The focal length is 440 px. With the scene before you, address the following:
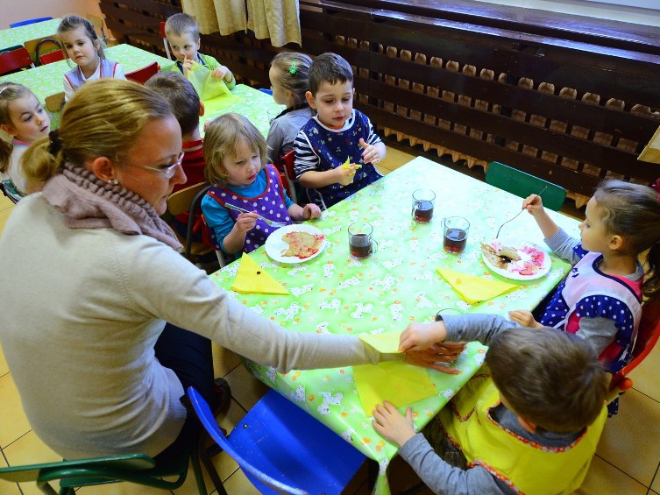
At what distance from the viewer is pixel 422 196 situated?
6.23 ft

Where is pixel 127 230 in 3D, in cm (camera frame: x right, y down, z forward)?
(-47, -4, 103)

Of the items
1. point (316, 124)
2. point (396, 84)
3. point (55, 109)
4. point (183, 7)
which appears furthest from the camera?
point (183, 7)

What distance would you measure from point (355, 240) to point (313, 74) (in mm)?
959

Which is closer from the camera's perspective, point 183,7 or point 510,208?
point 510,208

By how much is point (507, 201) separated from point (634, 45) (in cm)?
156

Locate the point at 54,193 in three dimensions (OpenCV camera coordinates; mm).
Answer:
(-644, -127, 1041)

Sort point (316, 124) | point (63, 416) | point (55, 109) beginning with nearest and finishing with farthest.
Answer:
point (63, 416), point (316, 124), point (55, 109)

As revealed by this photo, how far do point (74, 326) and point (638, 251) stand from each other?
1591mm

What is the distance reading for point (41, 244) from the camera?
41.1 inches

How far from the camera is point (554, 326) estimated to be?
1473mm

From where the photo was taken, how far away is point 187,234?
85.9 inches

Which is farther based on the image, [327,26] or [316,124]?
[327,26]

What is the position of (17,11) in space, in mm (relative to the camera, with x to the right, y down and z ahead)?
(-4377, -3311, 6250)

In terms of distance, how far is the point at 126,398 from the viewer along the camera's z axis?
1.21m

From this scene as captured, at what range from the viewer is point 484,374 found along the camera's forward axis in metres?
1.41

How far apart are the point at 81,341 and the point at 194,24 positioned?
2801mm

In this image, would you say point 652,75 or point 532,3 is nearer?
point 652,75

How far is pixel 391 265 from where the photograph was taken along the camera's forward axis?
1582 mm

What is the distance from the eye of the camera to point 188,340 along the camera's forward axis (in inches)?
66.2

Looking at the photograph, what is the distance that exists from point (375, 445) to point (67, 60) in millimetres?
3771

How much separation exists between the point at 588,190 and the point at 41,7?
7529mm

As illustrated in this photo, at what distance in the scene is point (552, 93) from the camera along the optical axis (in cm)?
290
